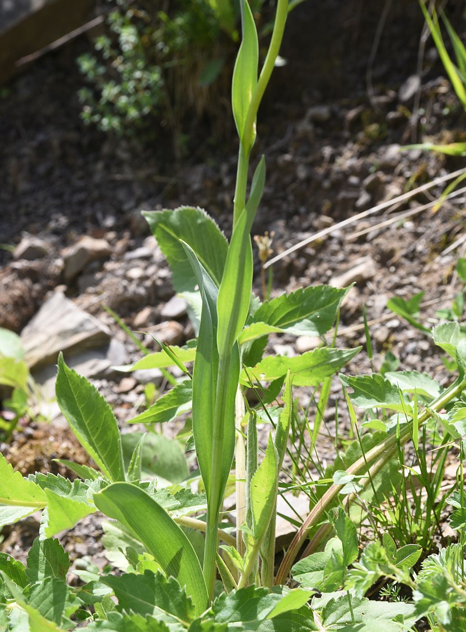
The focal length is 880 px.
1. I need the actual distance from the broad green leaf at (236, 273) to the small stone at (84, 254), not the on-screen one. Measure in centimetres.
51.9 cm.
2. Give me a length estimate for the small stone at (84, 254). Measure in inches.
2.3 in.
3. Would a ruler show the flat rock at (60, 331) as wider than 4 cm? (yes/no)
Yes.
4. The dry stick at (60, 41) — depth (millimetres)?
1145 mm.
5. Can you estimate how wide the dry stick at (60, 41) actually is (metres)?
0.009 m.
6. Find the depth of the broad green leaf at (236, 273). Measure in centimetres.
51.3 cm.
